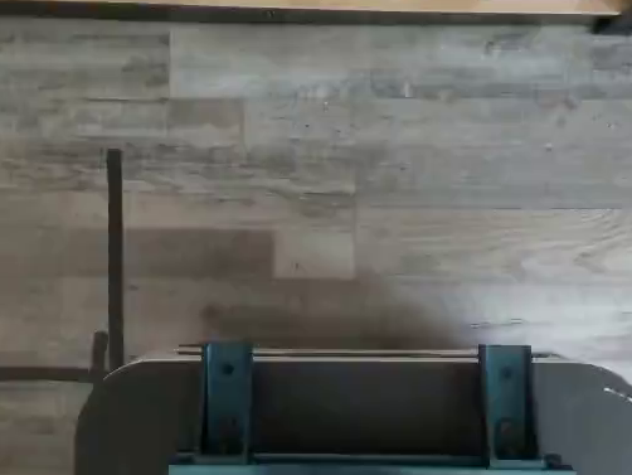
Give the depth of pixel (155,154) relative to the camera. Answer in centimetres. 99.9
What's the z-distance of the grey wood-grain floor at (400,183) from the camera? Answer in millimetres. 990
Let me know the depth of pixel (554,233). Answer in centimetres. 98.5
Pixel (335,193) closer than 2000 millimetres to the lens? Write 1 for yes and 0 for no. 1
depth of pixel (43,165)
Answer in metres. 1.002
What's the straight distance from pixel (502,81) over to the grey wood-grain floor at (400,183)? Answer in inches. 7.3
